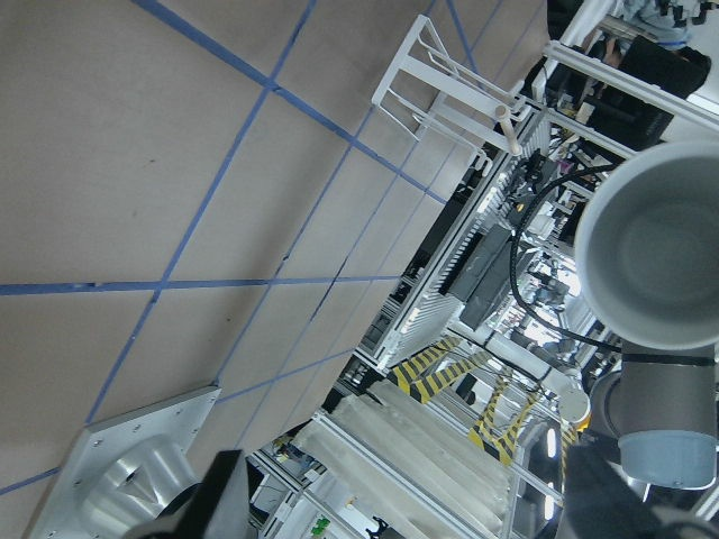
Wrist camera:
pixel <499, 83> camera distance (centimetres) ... 120.1
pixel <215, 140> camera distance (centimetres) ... 50.4
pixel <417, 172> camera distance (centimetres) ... 107.0
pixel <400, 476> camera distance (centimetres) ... 149.3
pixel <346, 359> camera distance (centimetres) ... 148.2
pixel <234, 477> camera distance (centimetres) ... 13.3
